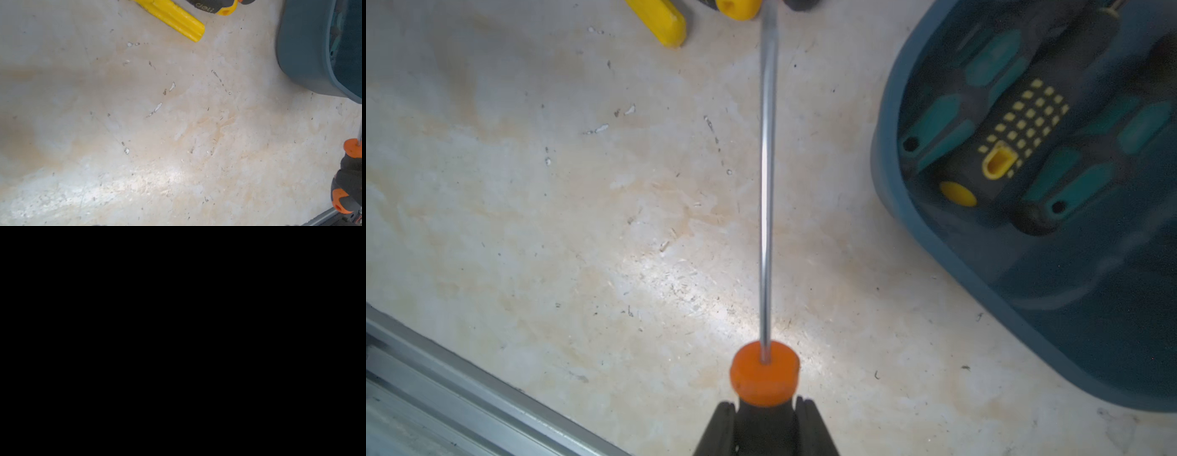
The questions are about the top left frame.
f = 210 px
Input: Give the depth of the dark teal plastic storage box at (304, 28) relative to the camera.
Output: 21.5cm
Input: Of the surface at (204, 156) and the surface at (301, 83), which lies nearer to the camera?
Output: the surface at (204, 156)
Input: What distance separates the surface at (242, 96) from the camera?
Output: 23.3cm
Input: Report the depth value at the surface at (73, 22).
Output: 14.3cm
